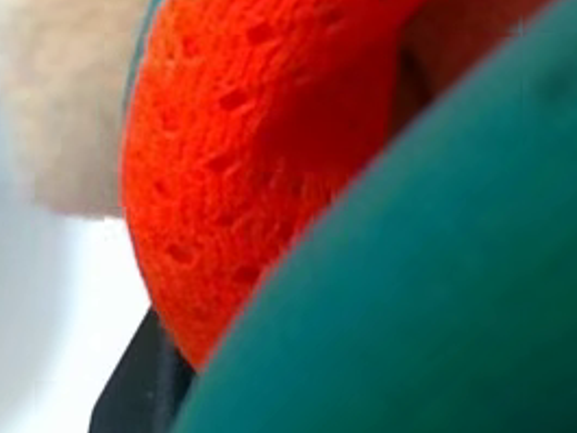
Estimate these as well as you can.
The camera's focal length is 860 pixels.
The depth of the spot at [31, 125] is 0.07 metres.
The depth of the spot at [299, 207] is 0.07 metres.
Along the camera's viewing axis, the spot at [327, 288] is 0.06 metres out.
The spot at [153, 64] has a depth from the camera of 0.06 metres.
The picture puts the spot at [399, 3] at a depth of 0.06 metres.
